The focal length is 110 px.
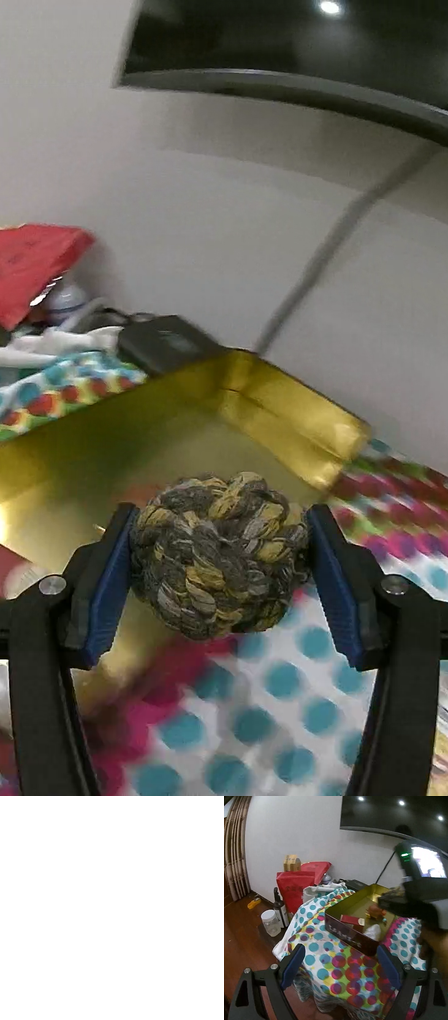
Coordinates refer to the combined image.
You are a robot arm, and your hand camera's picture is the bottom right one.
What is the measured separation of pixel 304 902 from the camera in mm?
431

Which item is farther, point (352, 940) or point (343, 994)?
point (352, 940)

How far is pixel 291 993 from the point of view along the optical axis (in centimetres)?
56.0

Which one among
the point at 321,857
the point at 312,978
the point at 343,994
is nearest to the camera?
the point at 343,994

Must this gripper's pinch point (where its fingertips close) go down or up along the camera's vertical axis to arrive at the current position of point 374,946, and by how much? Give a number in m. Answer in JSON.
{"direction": "down", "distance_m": 0.034}

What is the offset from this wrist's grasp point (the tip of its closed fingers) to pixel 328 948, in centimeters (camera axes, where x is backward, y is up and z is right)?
(-10.3, -5.0, -2.2)

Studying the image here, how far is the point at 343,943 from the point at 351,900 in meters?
0.16

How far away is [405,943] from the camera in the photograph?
243mm

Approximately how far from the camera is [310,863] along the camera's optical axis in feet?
2.02

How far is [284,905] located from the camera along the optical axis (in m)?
0.43

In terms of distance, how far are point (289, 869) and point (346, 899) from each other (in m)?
0.34

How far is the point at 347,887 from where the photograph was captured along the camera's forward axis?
1.674 feet

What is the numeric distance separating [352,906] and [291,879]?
274 mm

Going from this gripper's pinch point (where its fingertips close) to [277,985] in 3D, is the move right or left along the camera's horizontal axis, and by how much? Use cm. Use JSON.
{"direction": "left", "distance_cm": 4.4}

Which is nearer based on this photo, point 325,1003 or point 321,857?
point 325,1003

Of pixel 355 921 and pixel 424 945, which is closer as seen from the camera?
pixel 424 945

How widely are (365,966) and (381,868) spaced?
468 millimetres

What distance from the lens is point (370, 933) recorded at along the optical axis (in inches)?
8.43

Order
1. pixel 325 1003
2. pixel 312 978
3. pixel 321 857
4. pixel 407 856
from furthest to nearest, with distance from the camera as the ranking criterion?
pixel 321 857, pixel 325 1003, pixel 312 978, pixel 407 856

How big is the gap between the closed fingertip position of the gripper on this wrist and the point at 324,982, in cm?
10.6

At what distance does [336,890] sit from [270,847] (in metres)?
1.01

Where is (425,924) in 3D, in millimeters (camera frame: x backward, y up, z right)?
(-89, -17, 102)

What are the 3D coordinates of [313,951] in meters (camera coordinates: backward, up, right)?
(-0.221, -0.097, -0.052)

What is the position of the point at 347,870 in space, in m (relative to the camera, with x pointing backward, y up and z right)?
(-0.586, 0.216, 0.066)

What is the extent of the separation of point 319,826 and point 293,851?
0.31 meters

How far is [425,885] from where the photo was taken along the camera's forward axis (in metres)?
0.08

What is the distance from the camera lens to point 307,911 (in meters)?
0.37
